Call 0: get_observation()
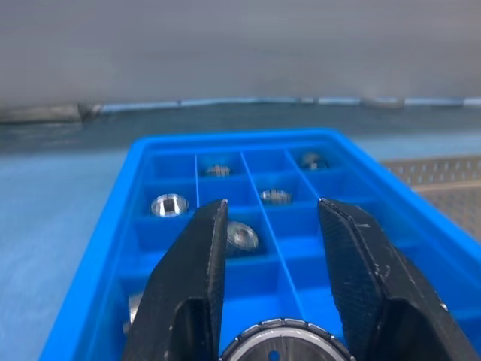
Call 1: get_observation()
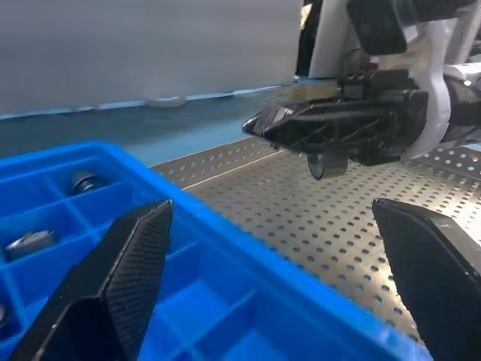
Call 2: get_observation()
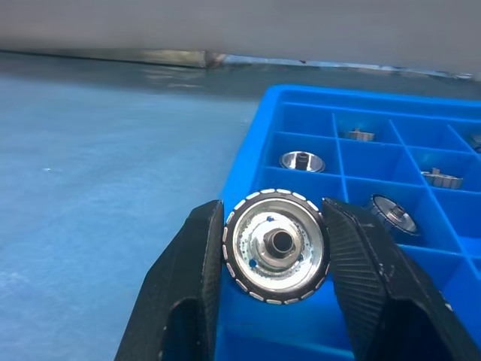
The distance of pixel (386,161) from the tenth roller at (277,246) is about 0.174 metres.
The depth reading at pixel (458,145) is 0.238 metres.
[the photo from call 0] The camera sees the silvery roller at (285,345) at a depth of 0.072 metres.
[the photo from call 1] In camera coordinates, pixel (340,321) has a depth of 0.134 metres.
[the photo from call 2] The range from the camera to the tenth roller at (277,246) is 0.095 metres.
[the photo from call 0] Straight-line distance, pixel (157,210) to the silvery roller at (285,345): 0.203 metres.
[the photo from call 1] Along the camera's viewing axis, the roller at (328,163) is 0.207 metres out.
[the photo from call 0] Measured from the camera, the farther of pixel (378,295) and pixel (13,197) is pixel (13,197).
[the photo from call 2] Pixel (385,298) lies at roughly 0.061 metres from the camera.
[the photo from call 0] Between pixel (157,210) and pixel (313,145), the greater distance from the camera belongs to pixel (313,145).
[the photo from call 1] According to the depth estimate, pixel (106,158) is 0.290 metres from the camera.
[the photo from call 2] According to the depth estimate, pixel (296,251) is 0.096 metres from the camera.
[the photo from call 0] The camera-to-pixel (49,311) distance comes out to 0.196 metres.
